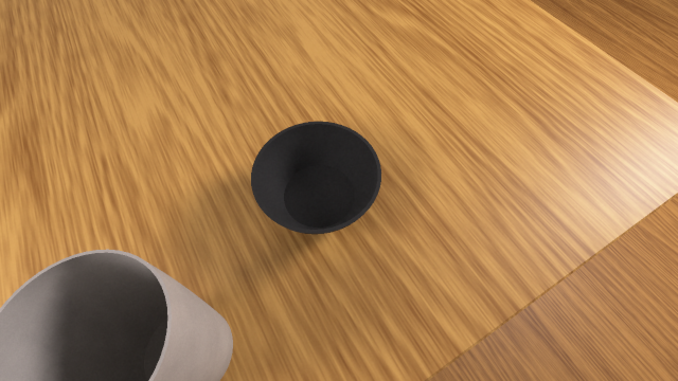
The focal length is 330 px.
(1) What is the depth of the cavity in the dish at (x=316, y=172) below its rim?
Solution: 45 mm
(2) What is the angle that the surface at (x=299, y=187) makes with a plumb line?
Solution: 90 degrees
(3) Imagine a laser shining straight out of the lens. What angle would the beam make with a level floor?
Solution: 62 degrees
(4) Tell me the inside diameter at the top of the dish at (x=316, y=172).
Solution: 112 mm
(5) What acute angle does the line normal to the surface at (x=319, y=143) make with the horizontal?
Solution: 24 degrees
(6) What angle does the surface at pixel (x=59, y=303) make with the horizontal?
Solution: 87 degrees
